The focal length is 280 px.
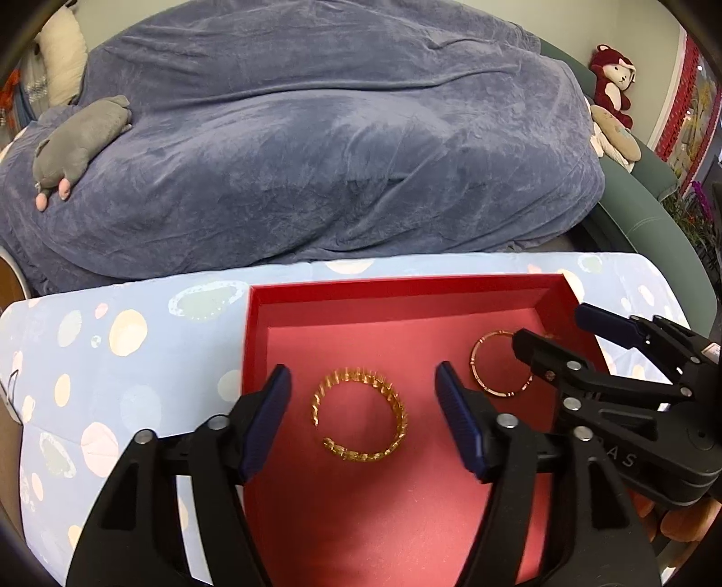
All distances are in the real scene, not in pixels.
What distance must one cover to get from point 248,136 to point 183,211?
22.2 cm

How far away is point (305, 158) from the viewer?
52.9 centimetres

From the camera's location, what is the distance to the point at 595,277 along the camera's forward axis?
0.870 feet

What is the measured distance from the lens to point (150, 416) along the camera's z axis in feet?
0.47

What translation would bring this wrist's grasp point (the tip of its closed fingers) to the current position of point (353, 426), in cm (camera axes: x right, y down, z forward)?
(-0.5, 4.8, 2.9)

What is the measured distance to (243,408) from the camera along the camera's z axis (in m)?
0.08

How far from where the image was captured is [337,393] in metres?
0.17

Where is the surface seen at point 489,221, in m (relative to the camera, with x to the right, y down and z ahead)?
(0.376, -0.210, 0.737)

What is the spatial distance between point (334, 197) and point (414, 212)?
21.3 centimetres

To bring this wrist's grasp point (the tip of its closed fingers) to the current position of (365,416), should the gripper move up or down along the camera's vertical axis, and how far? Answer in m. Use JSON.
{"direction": "down", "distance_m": 0.043}

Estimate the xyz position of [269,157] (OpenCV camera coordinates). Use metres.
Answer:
(-0.193, -0.284, 0.509)

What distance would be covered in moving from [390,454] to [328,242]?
2.108ft

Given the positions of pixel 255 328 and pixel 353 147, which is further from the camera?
pixel 353 147

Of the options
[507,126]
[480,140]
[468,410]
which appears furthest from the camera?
[507,126]

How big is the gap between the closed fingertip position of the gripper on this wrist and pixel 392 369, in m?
0.06

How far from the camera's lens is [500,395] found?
174 millimetres

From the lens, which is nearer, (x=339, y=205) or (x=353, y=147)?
(x=353, y=147)

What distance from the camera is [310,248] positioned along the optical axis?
0.75m

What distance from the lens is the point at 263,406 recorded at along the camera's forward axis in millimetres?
81

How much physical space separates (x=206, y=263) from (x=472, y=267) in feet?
2.14

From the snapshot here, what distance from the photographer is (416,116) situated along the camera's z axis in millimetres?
614

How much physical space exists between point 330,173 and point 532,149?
1.972 feet

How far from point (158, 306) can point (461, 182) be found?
2.242ft

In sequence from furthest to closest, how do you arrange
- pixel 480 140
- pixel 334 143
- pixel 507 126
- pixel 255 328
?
pixel 507 126 > pixel 480 140 > pixel 334 143 > pixel 255 328

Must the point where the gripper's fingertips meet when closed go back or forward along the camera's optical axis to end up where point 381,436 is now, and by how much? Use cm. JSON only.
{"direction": "forward", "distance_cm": 2.6}

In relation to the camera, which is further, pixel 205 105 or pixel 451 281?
pixel 205 105

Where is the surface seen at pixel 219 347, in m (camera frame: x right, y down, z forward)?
(-0.104, 0.040, 0.182)
